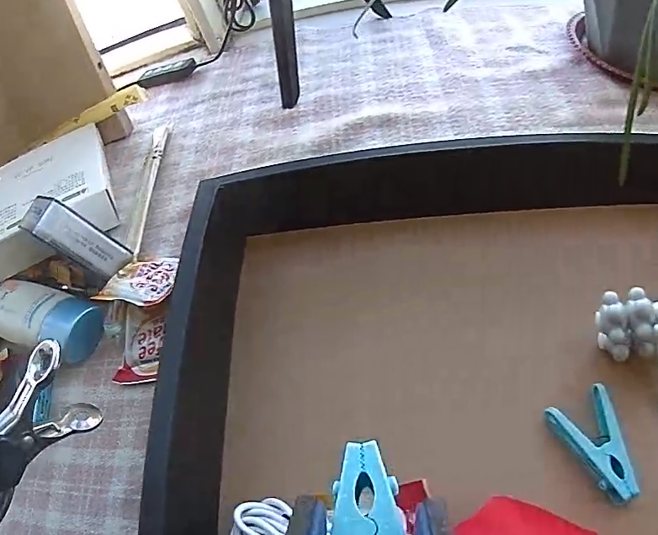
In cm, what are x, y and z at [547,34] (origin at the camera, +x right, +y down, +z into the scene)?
(17.8, -20.9, 38.7)

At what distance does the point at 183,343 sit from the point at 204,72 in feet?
1.095

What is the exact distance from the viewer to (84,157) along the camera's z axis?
37.5 cm

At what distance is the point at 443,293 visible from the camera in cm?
26.1

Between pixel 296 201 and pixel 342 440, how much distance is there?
5.34 inches

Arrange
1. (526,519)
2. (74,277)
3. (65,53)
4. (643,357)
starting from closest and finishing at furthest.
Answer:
(526,519)
(643,357)
(74,277)
(65,53)

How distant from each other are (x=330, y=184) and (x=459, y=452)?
0.508 ft

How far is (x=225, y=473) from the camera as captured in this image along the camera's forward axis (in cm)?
23.3

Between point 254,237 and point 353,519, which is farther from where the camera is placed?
point 254,237

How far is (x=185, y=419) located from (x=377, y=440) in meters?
0.087

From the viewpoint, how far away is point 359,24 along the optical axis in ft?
1.486

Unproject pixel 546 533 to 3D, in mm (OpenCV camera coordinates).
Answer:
(77, 92, 154)

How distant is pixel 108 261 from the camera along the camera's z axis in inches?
11.80

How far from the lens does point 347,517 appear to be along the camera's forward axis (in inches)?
4.15

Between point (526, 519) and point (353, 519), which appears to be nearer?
point (353, 519)

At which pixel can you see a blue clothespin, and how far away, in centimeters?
(368, 532), 10.1 centimeters

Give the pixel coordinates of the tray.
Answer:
(167, 457)

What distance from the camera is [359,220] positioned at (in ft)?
0.985

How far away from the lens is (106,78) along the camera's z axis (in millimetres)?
406
